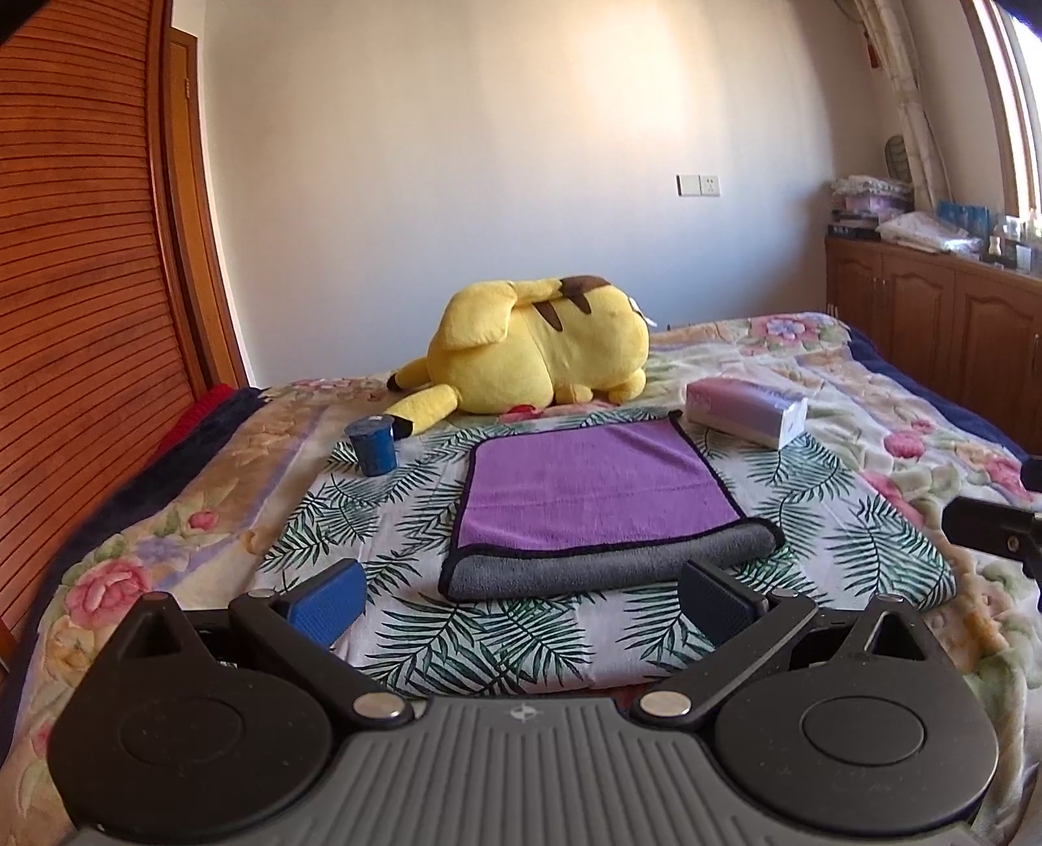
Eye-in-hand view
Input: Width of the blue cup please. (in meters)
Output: 0.053 metres
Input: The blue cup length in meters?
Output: 0.078 metres
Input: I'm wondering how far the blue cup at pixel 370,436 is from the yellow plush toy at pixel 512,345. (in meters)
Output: 0.289 metres
